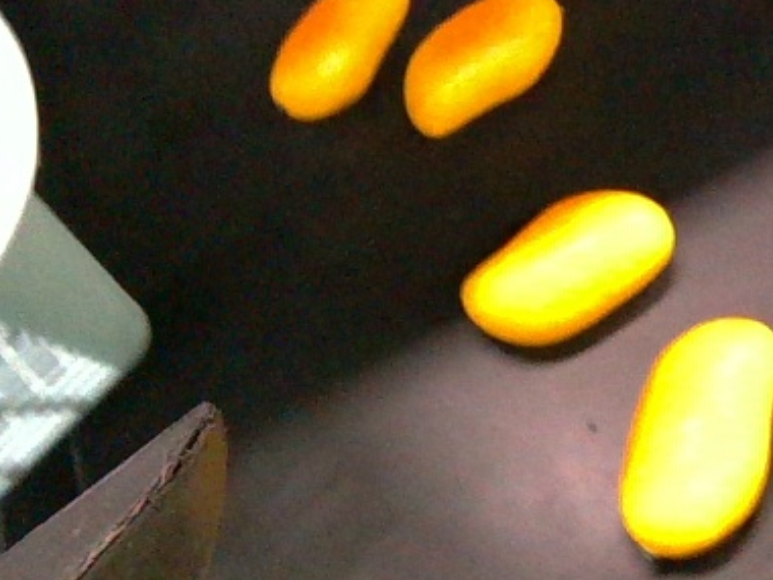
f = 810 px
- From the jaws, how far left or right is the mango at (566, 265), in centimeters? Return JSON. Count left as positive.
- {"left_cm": -2.7}
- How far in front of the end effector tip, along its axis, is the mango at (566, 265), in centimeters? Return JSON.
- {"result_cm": 26.1}
